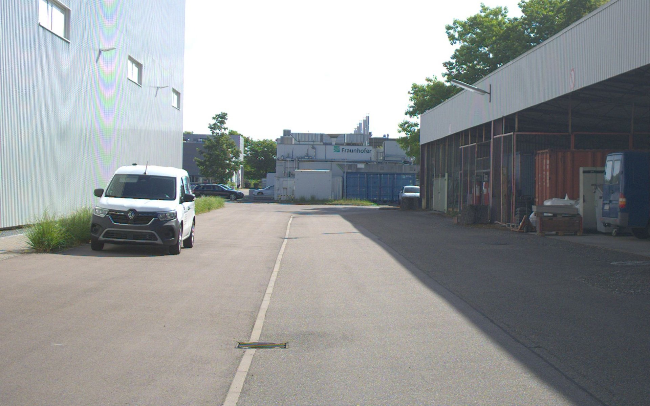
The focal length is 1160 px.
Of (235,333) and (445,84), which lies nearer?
(235,333)

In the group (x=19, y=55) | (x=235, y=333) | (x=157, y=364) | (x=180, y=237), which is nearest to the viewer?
(x=157, y=364)

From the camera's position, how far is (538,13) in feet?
248

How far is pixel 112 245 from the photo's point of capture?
933 inches

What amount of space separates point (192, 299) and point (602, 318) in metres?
5.44

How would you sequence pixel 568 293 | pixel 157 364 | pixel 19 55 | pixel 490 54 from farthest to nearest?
1. pixel 490 54
2. pixel 19 55
3. pixel 568 293
4. pixel 157 364

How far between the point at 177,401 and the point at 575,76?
80.7 ft

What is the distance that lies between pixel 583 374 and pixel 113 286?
29.3 feet

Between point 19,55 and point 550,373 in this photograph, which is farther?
point 19,55

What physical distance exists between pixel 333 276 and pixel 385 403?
11122mm

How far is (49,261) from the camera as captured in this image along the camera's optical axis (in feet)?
66.8

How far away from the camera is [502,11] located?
7899 cm

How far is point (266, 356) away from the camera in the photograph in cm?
1085

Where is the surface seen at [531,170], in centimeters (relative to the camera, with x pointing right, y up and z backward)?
(877, 120, -4892)

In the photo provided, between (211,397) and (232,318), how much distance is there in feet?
16.3

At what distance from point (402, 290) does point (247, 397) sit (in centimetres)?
831

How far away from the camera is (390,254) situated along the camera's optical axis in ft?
81.3

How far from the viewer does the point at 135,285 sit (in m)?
17.0

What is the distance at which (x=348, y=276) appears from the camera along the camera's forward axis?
1932cm

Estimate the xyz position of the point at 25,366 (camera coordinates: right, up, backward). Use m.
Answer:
(-2.44, -1.37, -9.53)

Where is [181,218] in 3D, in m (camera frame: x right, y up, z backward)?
(-2.85, -0.39, -23.37)

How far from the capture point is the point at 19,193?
1133 inches

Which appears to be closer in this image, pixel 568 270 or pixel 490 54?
pixel 568 270
